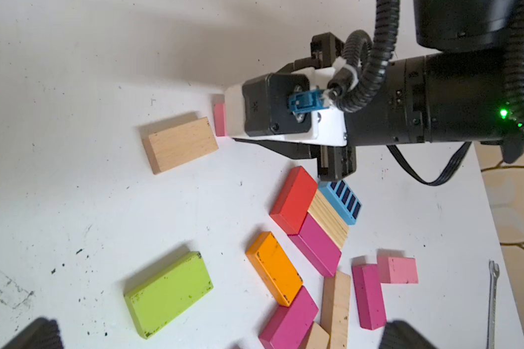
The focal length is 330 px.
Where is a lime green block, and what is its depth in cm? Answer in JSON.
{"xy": [175, 288], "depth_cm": 23.9}
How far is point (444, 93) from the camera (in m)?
0.213
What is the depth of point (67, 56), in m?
0.248
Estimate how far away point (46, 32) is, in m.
0.243
